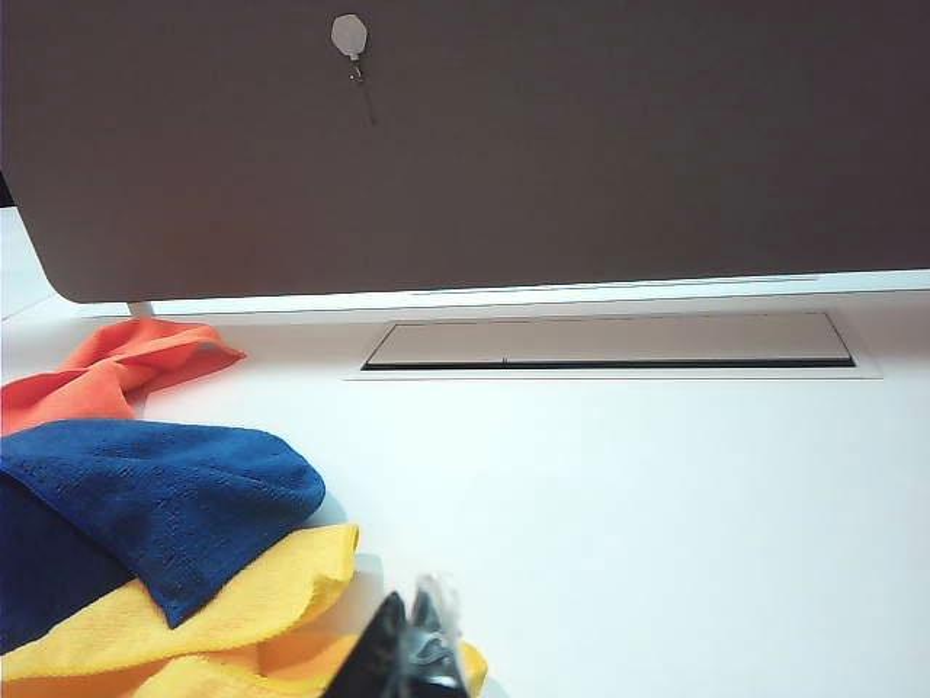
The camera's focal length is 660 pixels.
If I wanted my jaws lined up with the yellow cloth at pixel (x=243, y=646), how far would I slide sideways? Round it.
8 cm to the left.
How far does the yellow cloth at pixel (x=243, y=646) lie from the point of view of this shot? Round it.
About 26 cm.
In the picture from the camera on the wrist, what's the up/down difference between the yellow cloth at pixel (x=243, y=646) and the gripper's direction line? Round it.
16 cm down.
